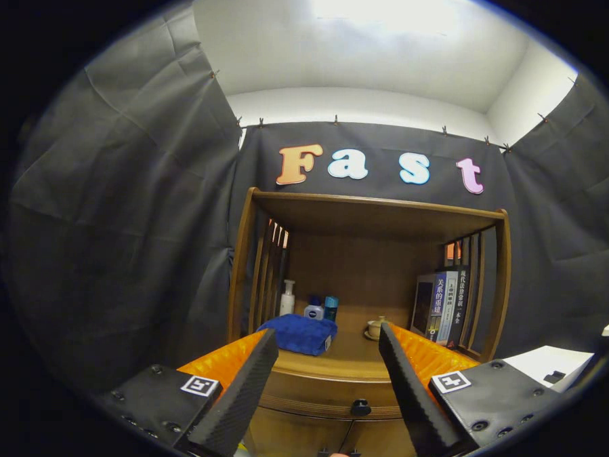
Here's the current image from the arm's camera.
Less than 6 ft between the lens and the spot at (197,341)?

Yes.

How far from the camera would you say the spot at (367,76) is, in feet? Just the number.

6.5

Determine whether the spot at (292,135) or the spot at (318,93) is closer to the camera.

spot at (292,135)

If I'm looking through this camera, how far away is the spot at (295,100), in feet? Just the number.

7.4

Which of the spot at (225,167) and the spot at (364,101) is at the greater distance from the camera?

spot at (364,101)

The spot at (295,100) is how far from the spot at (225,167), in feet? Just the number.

5.5

